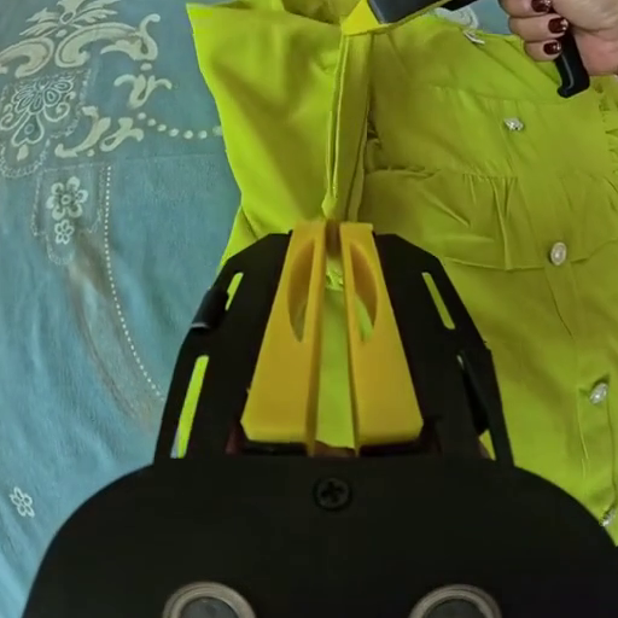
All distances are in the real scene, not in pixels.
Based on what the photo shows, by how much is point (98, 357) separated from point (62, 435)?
58mm

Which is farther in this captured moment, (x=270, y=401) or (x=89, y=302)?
(x=89, y=302)

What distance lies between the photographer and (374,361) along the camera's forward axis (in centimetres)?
7.8

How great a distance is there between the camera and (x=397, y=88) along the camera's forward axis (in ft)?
0.67

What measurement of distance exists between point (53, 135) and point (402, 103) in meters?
0.27

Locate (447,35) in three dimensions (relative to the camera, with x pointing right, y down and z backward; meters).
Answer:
(0.122, -0.237, -0.217)

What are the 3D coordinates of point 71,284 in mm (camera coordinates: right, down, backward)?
(-152, -9, -189)

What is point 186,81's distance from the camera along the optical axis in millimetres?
216

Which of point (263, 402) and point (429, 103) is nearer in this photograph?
point (263, 402)

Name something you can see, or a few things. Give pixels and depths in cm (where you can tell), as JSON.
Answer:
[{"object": "lime-green buttoned shirt", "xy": [523, 214], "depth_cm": 21.4}, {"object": "blue bedspread", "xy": [3, 251]}]

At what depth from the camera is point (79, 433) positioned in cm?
17.8

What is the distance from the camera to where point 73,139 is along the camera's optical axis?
201mm

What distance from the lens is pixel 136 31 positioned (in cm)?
21.7

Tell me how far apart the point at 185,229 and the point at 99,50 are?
8.20 inches

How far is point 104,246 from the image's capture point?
0.641ft

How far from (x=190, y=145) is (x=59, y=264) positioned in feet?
0.40

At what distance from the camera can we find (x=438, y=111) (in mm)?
208
